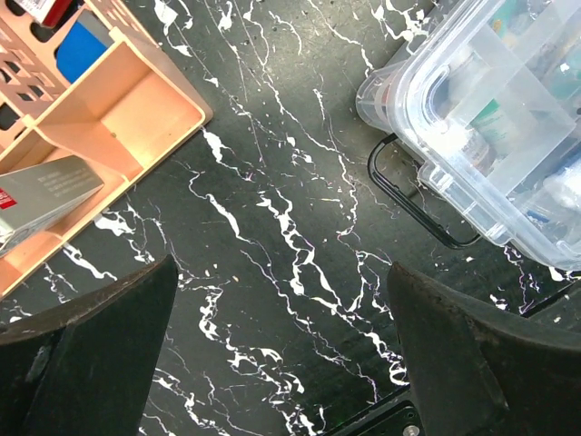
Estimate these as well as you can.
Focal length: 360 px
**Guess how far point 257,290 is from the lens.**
36.7 cm

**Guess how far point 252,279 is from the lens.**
36.3 cm

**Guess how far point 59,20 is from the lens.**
27.7 cm

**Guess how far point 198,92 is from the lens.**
30.3 cm

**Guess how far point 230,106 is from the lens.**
30.8 cm

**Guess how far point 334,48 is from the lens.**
29.6 cm

